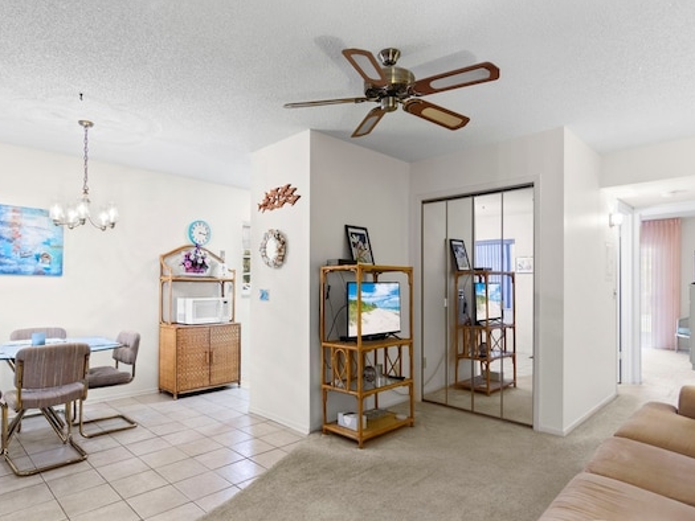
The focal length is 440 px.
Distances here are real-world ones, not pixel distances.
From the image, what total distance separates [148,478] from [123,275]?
2.72m

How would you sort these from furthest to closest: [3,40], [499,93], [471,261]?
[471,261] > [499,93] > [3,40]

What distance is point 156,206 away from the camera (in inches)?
205

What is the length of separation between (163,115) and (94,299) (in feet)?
7.84

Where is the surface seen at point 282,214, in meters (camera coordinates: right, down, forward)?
(-0.61, -0.43, 4.11)

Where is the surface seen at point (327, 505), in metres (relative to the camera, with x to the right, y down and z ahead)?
(-0.12, 1.44, 2.56)

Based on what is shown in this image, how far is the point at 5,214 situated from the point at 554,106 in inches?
194

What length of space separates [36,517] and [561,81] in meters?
4.13

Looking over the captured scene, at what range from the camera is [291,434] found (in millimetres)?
3755

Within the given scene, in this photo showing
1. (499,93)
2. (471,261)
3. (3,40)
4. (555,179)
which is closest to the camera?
(3,40)

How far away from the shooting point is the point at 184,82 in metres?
2.87

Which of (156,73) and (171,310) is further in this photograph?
(171,310)

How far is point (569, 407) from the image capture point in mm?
3921

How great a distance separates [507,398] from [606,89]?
287cm

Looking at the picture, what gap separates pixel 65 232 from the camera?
14.6 feet

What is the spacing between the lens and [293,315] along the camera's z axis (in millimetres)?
3980

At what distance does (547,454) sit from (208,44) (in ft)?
11.9

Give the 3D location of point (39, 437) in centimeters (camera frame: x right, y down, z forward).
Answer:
(-260, 149, 353)

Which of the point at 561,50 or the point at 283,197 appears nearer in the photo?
the point at 561,50

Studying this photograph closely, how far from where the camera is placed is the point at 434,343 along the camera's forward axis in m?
4.95

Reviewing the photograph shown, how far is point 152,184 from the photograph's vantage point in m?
5.18

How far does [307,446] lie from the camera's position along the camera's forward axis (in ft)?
11.4

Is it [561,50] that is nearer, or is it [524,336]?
[561,50]
